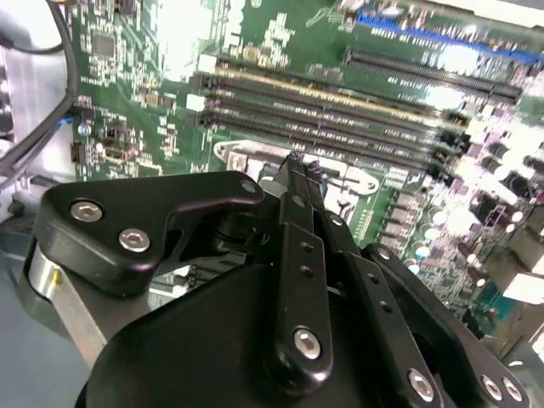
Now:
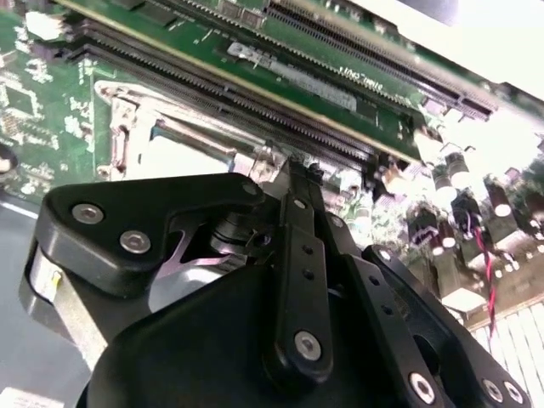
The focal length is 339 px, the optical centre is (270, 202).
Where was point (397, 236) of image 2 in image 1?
[469, 228]
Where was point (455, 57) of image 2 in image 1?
[507, 18]
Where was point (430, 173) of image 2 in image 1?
[482, 162]
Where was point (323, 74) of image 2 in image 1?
[388, 100]
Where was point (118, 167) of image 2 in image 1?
hidden
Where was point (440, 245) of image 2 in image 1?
[510, 222]
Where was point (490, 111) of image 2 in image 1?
[515, 97]
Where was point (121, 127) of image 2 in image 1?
hidden
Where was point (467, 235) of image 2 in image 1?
[532, 200]
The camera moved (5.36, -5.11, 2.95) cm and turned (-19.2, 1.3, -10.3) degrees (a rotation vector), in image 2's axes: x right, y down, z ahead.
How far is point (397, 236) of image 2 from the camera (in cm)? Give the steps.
In image 1: (469, 228)
Lens distortion: small
Without the rotation = (469, 228) rotated by (19.2, -1.3, 10.3) degrees = (464, 149)
Disparity in y = 149 − 236 = -87 px
Pixels from centre = 149 − 202 = -53 px
Depth = (focal length × move down − pixels from centre × move ahead) / disparity = (339 × (-5.11) − (-53) × 2.95) / (-87) = (-1732.29 − (-156.35)) / (-87) = -1575.94 / (-87) = 18.1 cm
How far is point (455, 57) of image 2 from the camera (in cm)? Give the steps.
In image 1: (507, 18)
Lens distortion: small
Without the rotation = (507, 18) rotated by (19.2, -1.3, 10.3) degrees = (604, -99)
Disparity in y = -99 − 57 = -156 px
Pixels from centre = -99 − 202 = -301 px
Depth = (focal length × move down − pixels from centre × move ahead) / disparity = (339 × (-5.11) − (-301) × 2.95) / (-156) = (-1732.29 − (-887.95)) / (-156) = -844.34 / (-156) = 5.4 cm
